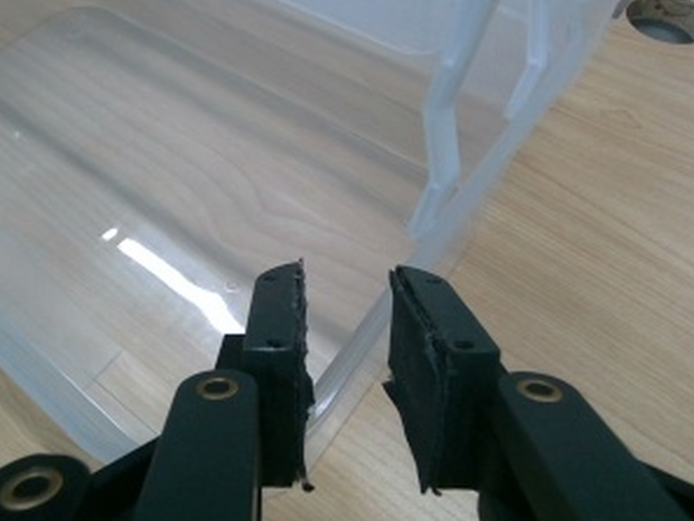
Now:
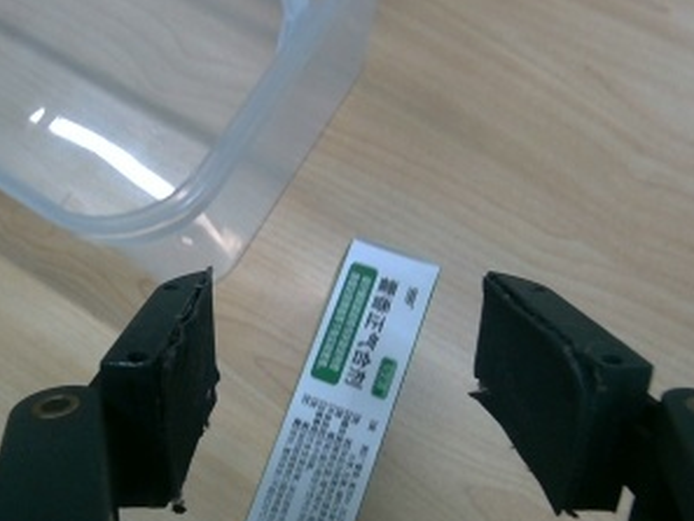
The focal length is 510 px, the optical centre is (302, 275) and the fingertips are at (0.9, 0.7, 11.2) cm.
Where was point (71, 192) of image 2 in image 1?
[118, 354]
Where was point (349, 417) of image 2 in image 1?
out of view
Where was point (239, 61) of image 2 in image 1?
[322, 221]
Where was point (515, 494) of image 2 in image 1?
out of view
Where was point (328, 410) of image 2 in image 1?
out of view
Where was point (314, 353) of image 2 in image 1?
out of view
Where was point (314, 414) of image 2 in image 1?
out of view
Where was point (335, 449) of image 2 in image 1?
out of view
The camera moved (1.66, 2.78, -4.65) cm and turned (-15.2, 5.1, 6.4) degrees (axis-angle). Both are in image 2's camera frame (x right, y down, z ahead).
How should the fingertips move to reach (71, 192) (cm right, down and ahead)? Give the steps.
Match in image 1: (118, 354)
Lens distortion: small
Corrected for the turn = (118, 354) rotated by (15.2, -5.1, -6.4) degrees = (70, 242)
Disparity in y = 242 - 192 = 50 px
Pixels from centre = 242 - 275 = -33 px
Depth = (focal length * move down - pixels from centre * move ahead) / disparity = (510 * 2.78 - (-33) * (-4.65)) / 50 = (1417.8 - 153.45) / 50 = 1264.35 / 50 = 25.3 cm
Right of the camera = (x - centre x) * depth / focal length = (71 - 302) * 25.3 / 510 = -11.5 cm
Down from the camera = (y - centre y) * depth / focal length = (192 - 275) * 25.3 / 510 = -4.1 cm
From the fingertips = (right, down, depth) - fingertips = (-11.5, -4.1, 25.3) - (0.9, 0.7, 11.2) = (-12.4, -4.8, 14.1) cm
Between the fingers? no
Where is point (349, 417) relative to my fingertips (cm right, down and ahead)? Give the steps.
Match in image 1: out of view, so can't triangulate
Estimated depth: about 14.2 cm
Right of the camera = (x - centre x) * depth / focal length = (349 - 302) * 14.2 / 510 = 1.3 cm
Down from the camera = (y - centre y) * depth / focal length = (417 - 275) * 14.2 / 510 = 4.0 cm
From the fingertips = (right, down, depth) - fingertips = (1.3, 4.0, 14.2) - (0.9, 0.7, 11.2) = (0.4, 3.3, 3.0) cm
Between the fingers? no
